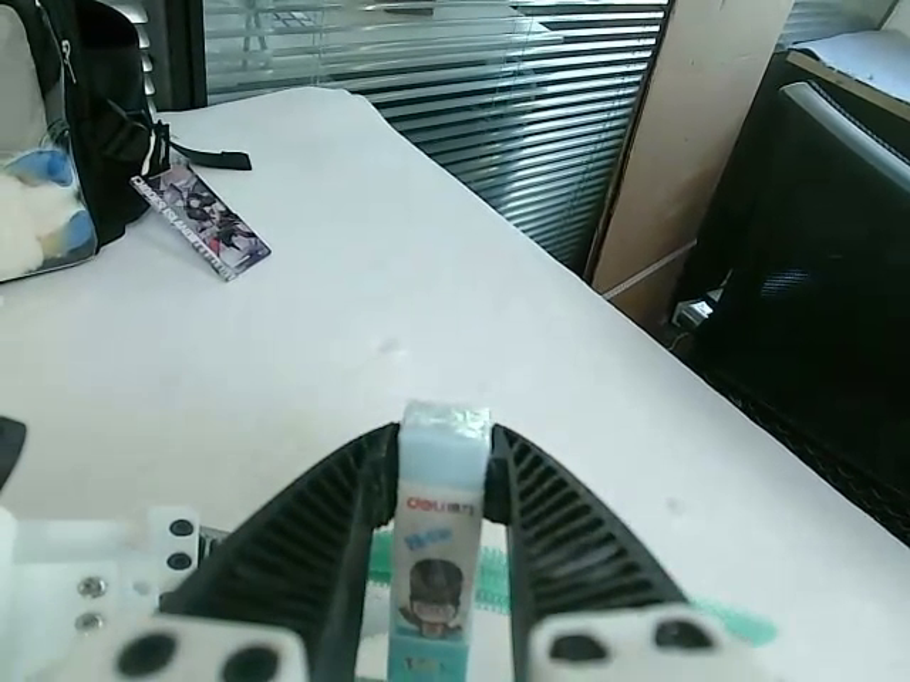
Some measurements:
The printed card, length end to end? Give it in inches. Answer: Around 4.0 in.
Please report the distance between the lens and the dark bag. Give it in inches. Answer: Around 16.6 in.
